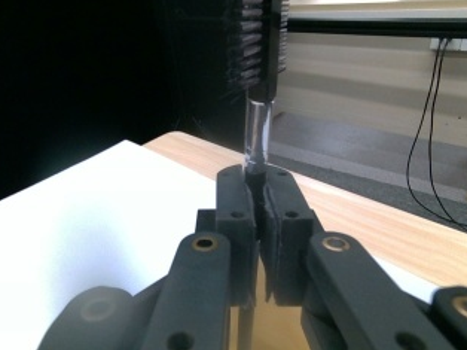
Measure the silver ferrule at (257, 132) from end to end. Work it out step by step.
Real size ≈ 2.1 cm
Opposite edges: (253, 173), (260, 102)
Apparent size = √((260 − 253)² + (173 − 102)²) = 71 px
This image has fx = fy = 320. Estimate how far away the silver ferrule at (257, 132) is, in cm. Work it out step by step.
Distance from the camera = focal length × real size / apparent size = 320 × 2.1 / 71 = 9.5 cm
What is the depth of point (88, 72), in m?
1.066
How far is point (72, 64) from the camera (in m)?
1.019
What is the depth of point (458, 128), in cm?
116.2
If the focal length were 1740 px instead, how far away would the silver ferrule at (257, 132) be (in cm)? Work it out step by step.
Distance from the camera = focal length × real size / apparent size = 1740 × 2.1 / 71 = 51.5 cm
